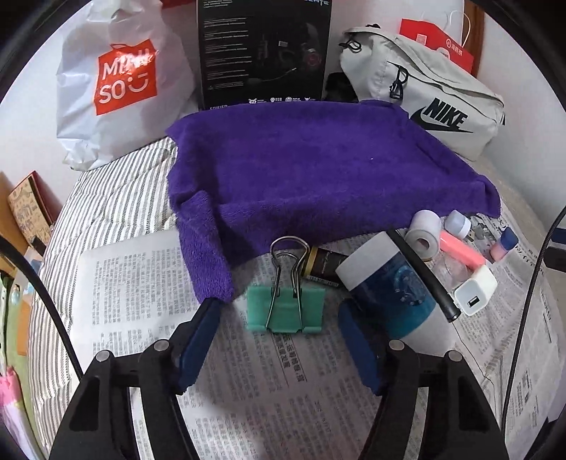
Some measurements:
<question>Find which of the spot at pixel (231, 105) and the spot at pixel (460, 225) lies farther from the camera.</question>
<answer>the spot at pixel (231, 105)</answer>
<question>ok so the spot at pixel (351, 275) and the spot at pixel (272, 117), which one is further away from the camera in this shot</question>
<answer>the spot at pixel (272, 117)</answer>
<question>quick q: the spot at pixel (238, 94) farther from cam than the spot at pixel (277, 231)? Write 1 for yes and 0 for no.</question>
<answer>1</answer>
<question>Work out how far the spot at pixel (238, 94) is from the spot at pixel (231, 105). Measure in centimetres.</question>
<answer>2.3 centimeters</answer>
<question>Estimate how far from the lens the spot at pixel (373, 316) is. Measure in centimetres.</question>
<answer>8.8 centimeters</answer>
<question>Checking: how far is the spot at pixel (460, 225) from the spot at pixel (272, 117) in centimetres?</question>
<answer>25.4 centimeters</answer>
